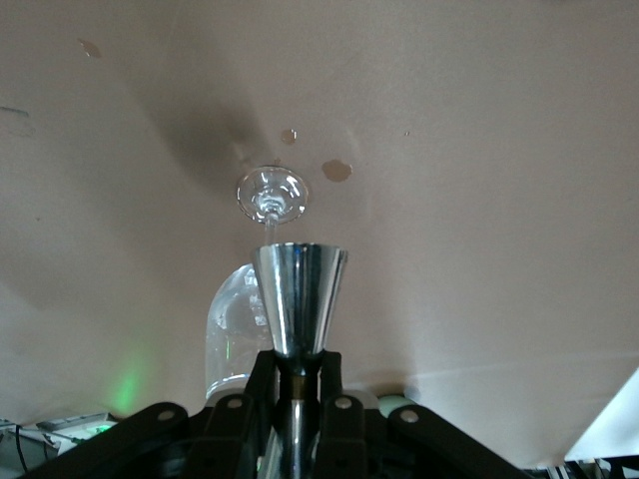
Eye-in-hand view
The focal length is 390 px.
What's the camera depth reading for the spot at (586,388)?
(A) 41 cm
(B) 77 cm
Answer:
B
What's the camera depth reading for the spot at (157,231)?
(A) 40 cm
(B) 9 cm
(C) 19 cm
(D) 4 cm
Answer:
A
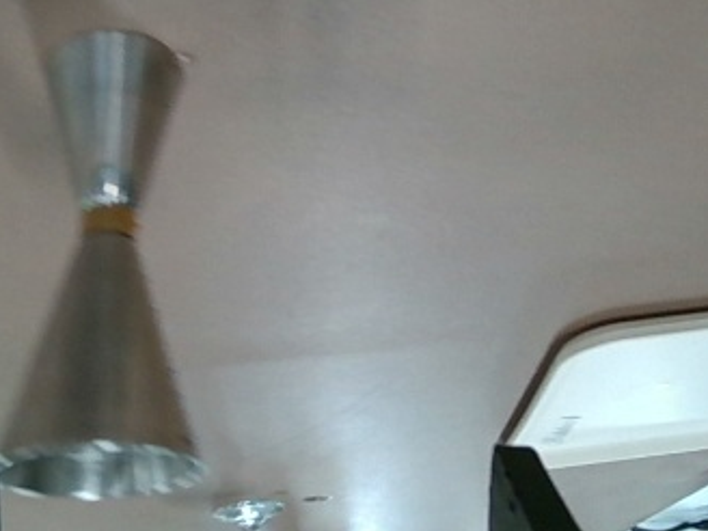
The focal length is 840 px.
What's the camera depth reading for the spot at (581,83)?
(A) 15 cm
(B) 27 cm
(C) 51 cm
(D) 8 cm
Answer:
B
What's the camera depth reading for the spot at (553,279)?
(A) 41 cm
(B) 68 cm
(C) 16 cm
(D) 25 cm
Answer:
A
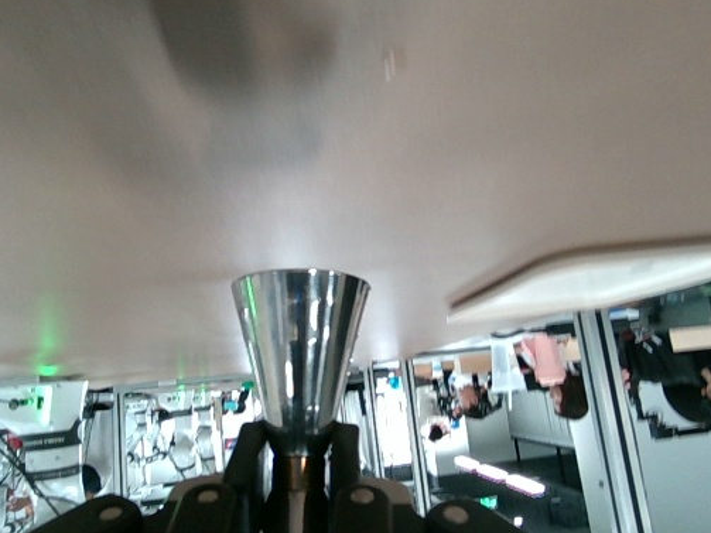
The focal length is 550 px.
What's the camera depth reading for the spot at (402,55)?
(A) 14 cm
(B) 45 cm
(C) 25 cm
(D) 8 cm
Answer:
A
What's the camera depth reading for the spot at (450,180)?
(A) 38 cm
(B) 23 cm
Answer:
B
